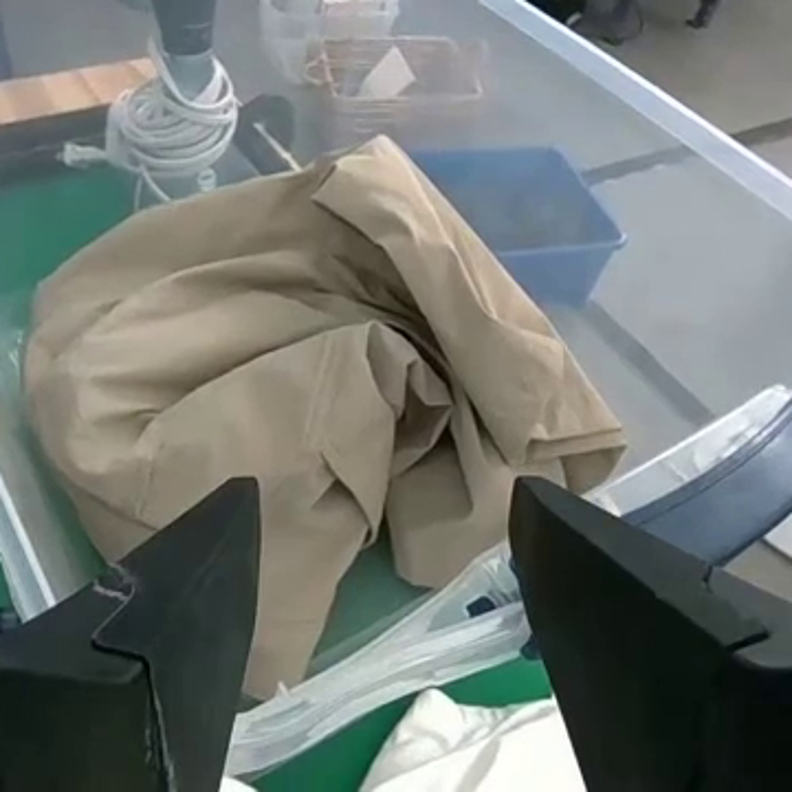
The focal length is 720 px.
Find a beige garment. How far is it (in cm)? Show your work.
Position in the image: (291, 337)
Opposite edges: (88, 532), (495, 262)
Span in the image = sqrt((495 - 88)^2 + (532 - 262)^2) = 488 px
Physical span ≈ 25.9 cm
Depth = focal length * physical span / span in the image = 720 * 25.9 / 488 = 38.2 cm
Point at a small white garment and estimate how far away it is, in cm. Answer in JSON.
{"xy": [458, 746], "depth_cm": 36.8}
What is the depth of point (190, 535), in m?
0.082
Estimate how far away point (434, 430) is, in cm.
40.1
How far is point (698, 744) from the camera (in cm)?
6.4
